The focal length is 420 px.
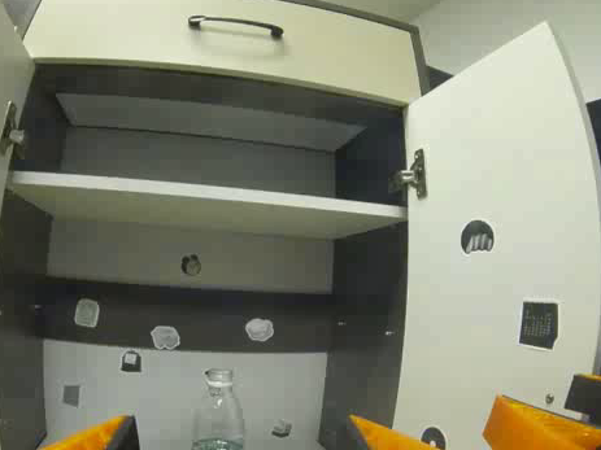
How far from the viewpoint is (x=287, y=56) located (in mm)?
451

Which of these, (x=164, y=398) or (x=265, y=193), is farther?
(x=164, y=398)

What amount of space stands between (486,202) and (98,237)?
531 millimetres

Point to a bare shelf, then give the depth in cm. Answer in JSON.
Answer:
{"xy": [204, 208], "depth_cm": 47.1}

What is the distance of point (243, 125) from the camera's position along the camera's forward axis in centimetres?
59.6

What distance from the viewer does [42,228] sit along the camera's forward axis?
50.6cm

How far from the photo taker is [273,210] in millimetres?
480

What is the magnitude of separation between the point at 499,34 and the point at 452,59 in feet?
1.006

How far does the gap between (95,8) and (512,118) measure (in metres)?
0.452

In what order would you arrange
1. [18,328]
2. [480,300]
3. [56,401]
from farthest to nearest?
[56,401] > [18,328] > [480,300]

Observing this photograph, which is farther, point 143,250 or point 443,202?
point 143,250

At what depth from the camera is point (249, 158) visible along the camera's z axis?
2.190ft

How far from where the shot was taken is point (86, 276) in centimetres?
56.5

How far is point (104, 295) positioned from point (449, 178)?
0.509 metres

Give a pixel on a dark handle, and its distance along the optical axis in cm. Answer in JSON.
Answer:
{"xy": [236, 26], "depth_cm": 43.5}

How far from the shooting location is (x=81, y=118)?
555 millimetres

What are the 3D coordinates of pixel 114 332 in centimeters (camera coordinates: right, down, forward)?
(-27.8, 18.6, 56.3)

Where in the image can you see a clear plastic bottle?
[216,442]

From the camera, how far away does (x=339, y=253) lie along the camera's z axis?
0.675 meters

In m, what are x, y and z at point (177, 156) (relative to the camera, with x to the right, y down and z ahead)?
(-0.196, -0.127, 0.638)
